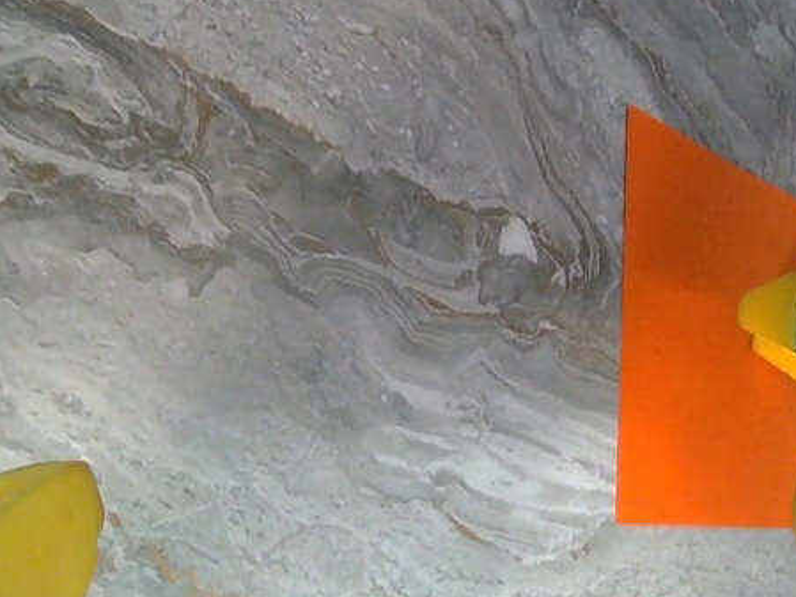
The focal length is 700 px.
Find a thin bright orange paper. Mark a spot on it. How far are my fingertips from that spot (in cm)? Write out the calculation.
Where the fingertips would meet: pixel (442, 494), depth ≈ 9.3 cm
Thin bright orange paper: pixel (720, 431), depth ≈ 35.0 cm
Forward = object depth - fingertip depth = 35.0 - 9.3 = 25.7 cm
Right of the fingertips ≈ 14.4 cm
Down from the fingertips ≈ 6.5 cm
Straight-line distance = √(forward² + right² + down²) = √(25.7² + 14.4² + 6.5²) = 30.2 cm
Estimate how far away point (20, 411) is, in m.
0.17
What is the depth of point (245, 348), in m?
0.21
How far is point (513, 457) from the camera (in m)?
0.27
